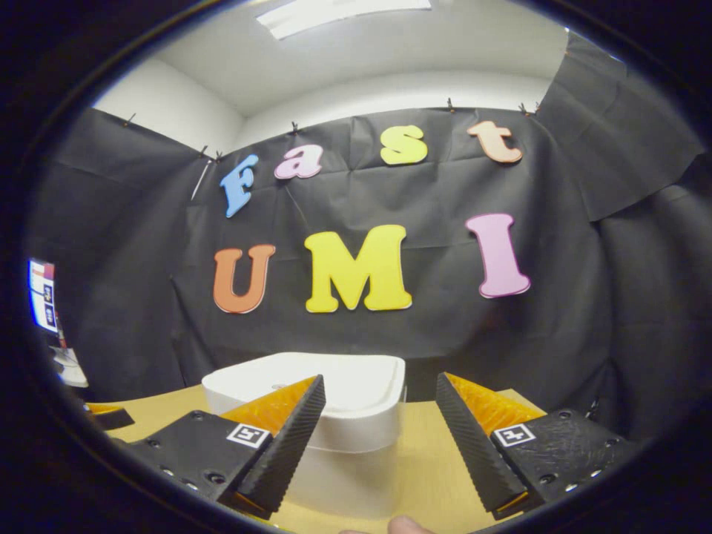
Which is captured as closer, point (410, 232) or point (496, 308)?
point (496, 308)

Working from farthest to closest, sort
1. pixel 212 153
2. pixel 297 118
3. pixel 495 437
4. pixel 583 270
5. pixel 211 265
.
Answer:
1. pixel 297 118
2. pixel 212 153
3. pixel 211 265
4. pixel 583 270
5. pixel 495 437

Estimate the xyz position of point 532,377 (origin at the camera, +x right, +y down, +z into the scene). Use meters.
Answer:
(0.566, 0.408, 0.529)

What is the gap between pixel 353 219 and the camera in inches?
32.18

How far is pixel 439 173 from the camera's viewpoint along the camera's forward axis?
780 mm

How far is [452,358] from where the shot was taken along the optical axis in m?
0.626

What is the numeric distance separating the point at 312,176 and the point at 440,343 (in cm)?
86.3

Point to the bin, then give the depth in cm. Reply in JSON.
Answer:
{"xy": [343, 453], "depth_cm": 13.7}

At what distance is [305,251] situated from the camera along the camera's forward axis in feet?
2.768

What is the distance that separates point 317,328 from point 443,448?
57.2cm

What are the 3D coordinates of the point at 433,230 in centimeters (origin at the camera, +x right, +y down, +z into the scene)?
(25.1, -13.9, 73.5)

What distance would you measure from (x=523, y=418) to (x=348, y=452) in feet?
0.476

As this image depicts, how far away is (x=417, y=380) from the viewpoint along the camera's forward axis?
64.4cm

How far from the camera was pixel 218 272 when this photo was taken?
91.9 centimetres

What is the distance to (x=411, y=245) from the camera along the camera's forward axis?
0.742m

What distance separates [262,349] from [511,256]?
0.942 metres

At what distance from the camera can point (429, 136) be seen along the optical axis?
0.819 m
